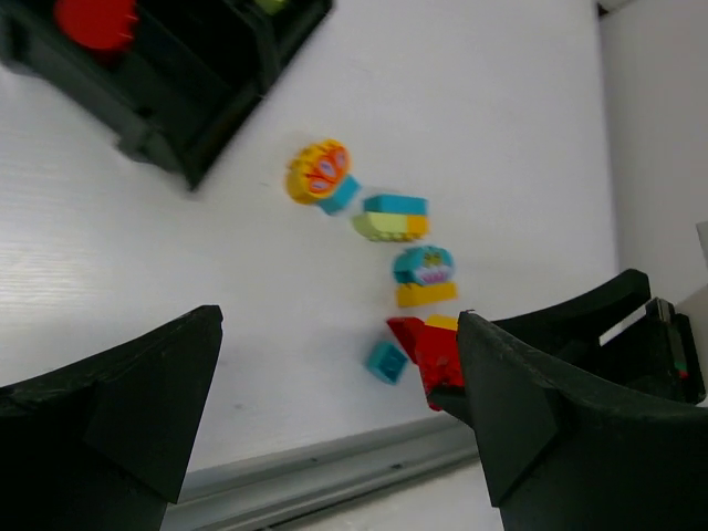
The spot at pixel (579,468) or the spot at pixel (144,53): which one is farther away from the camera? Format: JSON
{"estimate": "spot at pixel (144,53)"}

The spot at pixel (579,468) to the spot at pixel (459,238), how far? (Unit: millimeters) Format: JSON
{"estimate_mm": 486}

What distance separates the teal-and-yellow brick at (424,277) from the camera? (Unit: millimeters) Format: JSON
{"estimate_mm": 455}

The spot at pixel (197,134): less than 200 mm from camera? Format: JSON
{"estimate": false}

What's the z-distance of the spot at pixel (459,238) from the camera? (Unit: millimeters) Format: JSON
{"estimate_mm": 539}

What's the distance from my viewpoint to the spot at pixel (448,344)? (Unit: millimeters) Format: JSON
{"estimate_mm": 259}

